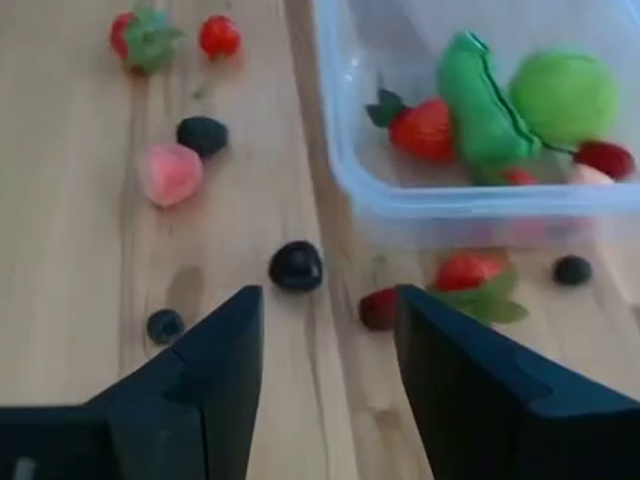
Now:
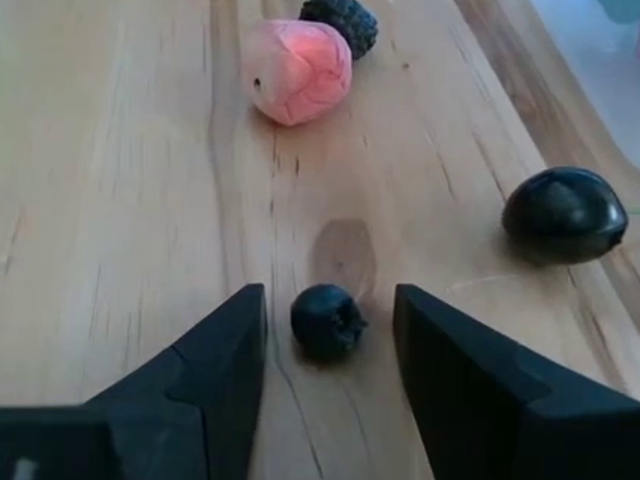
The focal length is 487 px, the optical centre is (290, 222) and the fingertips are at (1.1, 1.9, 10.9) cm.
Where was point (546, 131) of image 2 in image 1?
[326, 202]
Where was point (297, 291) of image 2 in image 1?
[152, 313]
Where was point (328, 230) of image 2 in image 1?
[181, 272]
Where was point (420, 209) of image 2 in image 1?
[233, 258]
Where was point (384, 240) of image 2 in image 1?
[210, 278]
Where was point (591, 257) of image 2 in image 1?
[308, 290]
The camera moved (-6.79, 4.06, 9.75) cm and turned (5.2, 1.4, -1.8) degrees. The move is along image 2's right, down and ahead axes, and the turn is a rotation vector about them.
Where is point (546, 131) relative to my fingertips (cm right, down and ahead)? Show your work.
Same point in image 1: (326, 202)
Lens distortion: small
With the camera's turn undone = (326, 202) rotated by (-5.2, -1.4, 1.8) degrees = (314, 247)
Shift in x = 314 - 546 = -232 px
Pixels from centre = 314 - 290 = 24 px
Depth = (focal length * move right - pixels from centre * move ahead) / shift = (487 * (-6.79) - 24 * 9.75) / (-232) = (-3306.73 - 234) / (-232) = -3540.73 / (-232) = 15.3 cm
Right of the camera = (x - centre x) * depth / focal length = (546 - 290) * 15.3 / 487 = 8.0 cm
Down from the camera = (y - centre y) * depth / focal length = (131 - 222) * 15.3 / 487 = -2.9 cm
Offset = (right, down, depth) - fingertips = (8.0, -2.9, 15.3) - (1.1, 1.9, 10.9) = (6.9, -4.8, 4.4) cm
Is that point where the fingertips would close? no
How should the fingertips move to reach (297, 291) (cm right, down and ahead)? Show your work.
Same point in image 1: (152, 313)
Lens distortion: small
With the camera's turn undone = (152, 313) rotated by (-5.2, -1.4, 1.8) degrees = (132, 356)
Shift in x = 132 - 297 = -165 px
Pixels from centre = 132 - 290 = -158 px
Depth = (focal length * move right - pixels from centre * move ahead) / shift = (487 * (-6.79) - (-158) * 9.75) / (-165) = (-3306.73 - (-1540.5)) / (-165) = -1766.23 / (-165) = 10.7 cm
Right of the camera = (x - centre x) * depth / focal length = (297 - 290) * 10.7 / 487 = 0.2 cm
Down from the camera = (y - centre y) * depth / focal length = (291 - 222) * 10.7 / 487 = 1.5 cm
Offset = (right, down, depth) - fingertips = (0.2, 1.5, 10.7) - (1.1, 1.9, 10.9) = (-0.9, -0.4, -0.2) cm
Is that point where the fingertips would close? yes
